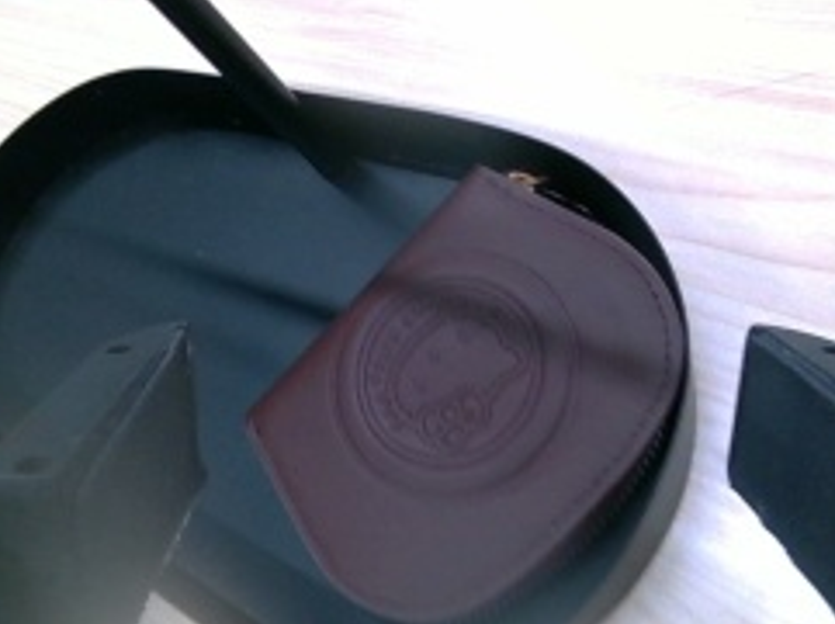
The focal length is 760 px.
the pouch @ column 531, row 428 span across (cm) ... 10.6
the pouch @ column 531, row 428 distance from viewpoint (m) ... 0.172
